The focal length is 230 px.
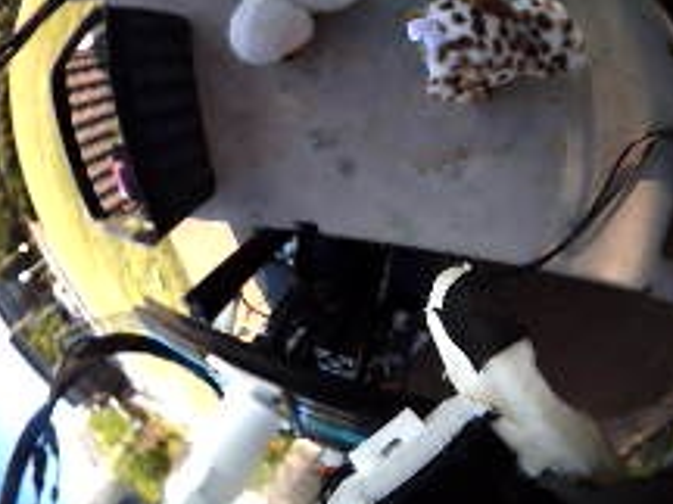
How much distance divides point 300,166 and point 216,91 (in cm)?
16.7

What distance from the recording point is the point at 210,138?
31.9 cm

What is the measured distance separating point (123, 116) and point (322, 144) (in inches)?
9.52

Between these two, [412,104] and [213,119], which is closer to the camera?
[412,104]

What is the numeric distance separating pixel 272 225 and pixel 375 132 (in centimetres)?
21.9

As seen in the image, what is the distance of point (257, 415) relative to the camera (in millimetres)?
270

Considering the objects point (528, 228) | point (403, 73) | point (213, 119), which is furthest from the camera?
point (213, 119)

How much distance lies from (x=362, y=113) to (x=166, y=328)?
0.445 meters

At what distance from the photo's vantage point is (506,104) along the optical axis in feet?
0.618

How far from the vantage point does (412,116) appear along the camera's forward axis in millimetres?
231

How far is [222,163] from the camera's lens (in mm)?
340

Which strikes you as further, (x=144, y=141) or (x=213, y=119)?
(x=213, y=119)

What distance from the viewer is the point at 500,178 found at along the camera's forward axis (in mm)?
234

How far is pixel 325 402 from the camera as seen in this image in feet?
0.792

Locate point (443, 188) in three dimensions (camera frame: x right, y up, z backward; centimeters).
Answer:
(12.7, 7.5, -26.4)

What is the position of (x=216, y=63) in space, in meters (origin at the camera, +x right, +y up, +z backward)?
(-0.157, 0.261, -0.246)

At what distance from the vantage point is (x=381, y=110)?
0.777 feet

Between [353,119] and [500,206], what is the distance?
0.652 ft

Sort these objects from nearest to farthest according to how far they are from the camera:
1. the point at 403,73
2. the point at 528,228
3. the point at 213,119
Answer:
1. the point at 403,73
2. the point at 528,228
3. the point at 213,119

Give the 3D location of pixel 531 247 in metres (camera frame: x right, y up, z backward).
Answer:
(0.255, 0.008, -0.260)

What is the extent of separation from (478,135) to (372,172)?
0.128m

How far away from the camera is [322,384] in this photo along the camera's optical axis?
0.264 meters
